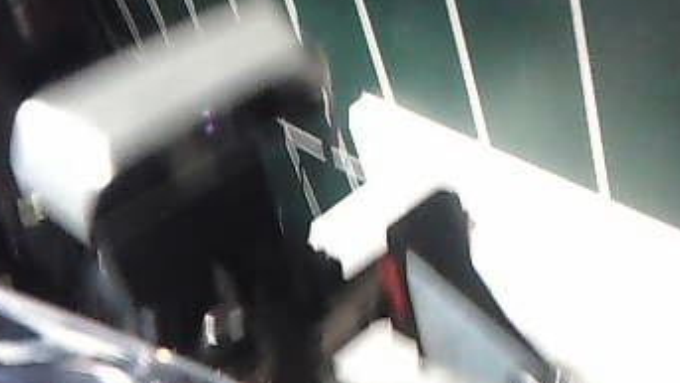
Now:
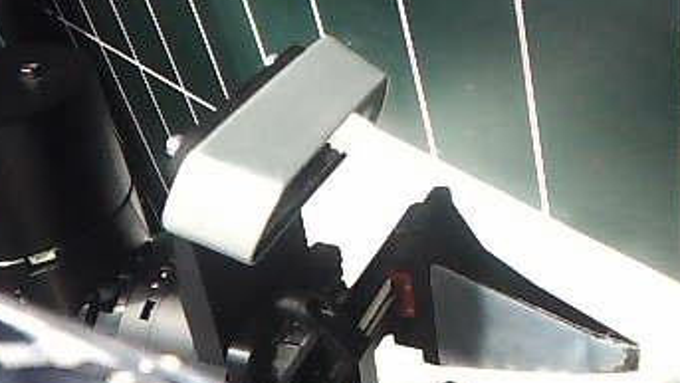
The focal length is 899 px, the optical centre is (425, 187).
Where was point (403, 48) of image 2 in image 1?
[451, 34]
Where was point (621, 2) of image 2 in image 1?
out of view
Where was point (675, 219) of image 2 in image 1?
out of view
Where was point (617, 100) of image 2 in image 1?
out of view
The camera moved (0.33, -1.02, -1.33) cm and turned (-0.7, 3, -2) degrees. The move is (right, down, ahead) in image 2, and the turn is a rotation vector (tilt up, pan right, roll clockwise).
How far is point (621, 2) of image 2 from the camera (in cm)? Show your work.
In image 1: out of view, so can't triangulate
Depth: about 31.1 cm
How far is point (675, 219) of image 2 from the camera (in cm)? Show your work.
In image 1: out of view, so can't triangulate
Depth: about 35.2 cm
